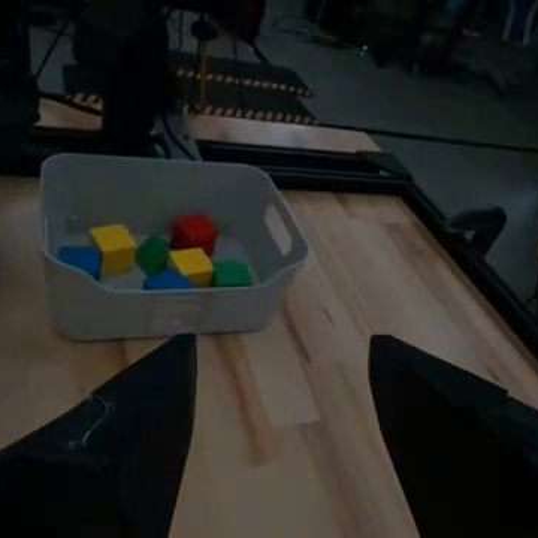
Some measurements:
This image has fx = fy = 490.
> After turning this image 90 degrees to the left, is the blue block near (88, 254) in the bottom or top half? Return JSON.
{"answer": "bottom"}
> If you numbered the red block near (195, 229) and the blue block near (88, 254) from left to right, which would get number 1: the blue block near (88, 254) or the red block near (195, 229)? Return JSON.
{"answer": "the blue block"}
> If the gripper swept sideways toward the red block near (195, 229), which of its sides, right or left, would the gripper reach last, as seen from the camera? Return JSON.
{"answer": "left"}
